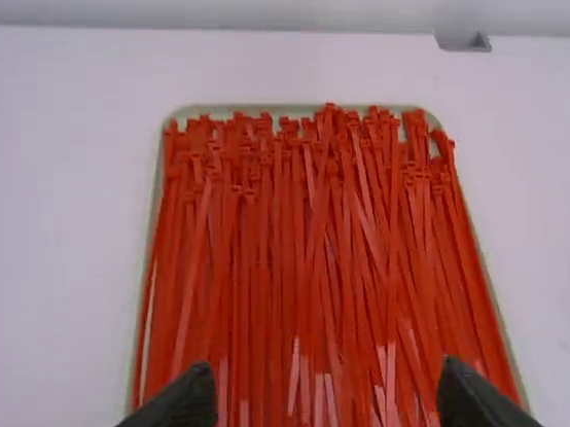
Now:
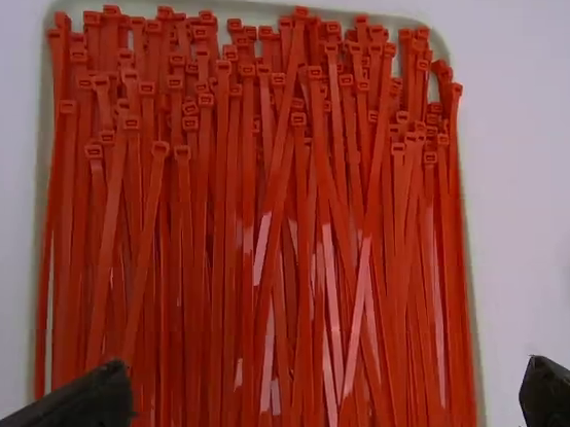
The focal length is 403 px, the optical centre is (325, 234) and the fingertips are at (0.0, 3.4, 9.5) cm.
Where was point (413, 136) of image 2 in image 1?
[420, 174]
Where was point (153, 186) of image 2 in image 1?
[229, 215]
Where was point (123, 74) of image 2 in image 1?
[211, 148]
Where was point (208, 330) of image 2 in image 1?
[269, 318]
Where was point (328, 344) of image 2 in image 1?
[370, 331]
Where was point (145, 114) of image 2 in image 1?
[225, 170]
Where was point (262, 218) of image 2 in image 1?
[310, 236]
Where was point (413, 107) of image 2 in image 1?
[418, 158]
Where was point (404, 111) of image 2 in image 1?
[412, 161]
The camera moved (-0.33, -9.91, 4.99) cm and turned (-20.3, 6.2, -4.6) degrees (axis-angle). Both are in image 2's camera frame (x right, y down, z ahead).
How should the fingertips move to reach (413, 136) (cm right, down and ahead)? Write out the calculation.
In image 1: (420, 174)
Lens distortion: small
Without the rotation = (420, 174) rotated by (20.3, -6.2, 4.6) degrees = (394, 23)
Parallax in y = 23 − 136 = -113 px
Pixels from centre = 23 − 234 = -211 px
Depth = (focal length × move down − pixels from centre × move ahead) ÷ parallax = (403 × (-9.91) − (-211) × 4.99) ÷ (-113) = (-3993.73 − (-1052.89)) ÷ (-113) = -2940.84 ÷ (-113) = 26.0 cm
Right of the camera = (x − centre x) × depth ÷ focal length = (413 − 325) × 26.0 ÷ 403 = 5.7 cm
Down from the camera = (y − centre y) × depth ÷ focal length = (136 − 234) × 26.0 ÷ 403 = -6.3 cm
Offset = (right, down, depth) − fingertips = (5.7, -6.3, 26.0) − (0.0, 3.4, 9.5) = (5.7, -9.7, 16.5) cm
Is that point where the fingertips would close? no
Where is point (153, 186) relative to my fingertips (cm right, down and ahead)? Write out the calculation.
In image 1: (229, 215)
Lens distortion: small
Without the rotation = (229, 215) rotated by (20.3, -6.2, 4.6) degrees = (178, 49)
Parallax in y = 49 − 186 = -137 px
Pixels from centre = 49 − 234 = -185 px
Depth = (focal length × move down − pixels from centre × move ahead) ÷ parallax = (403 × (-9.91) − (-185) × 4.99) ÷ (-137) = (-3993.73 − (-923.15)) ÷ (-137) = -3070.58 ÷ (-137) = 22.4 cm
Right of the camera = (x − centre x) × depth ÷ focal length = (153 − 325) × 22.4 ÷ 403 = -9.6 cm
Down from the camera = (y − centre y) × depth ÷ focal length = (186 − 234) × 22.4 ÷ 403 = -2.7 cm
Offset = (right, down, depth) − fingertips = (-9.6, -2.7, 22.4) − (0.0, 3.4, 9.5) = (-9.6, -6.1, 12.9) cm
Is that point where the fingertips would close? no
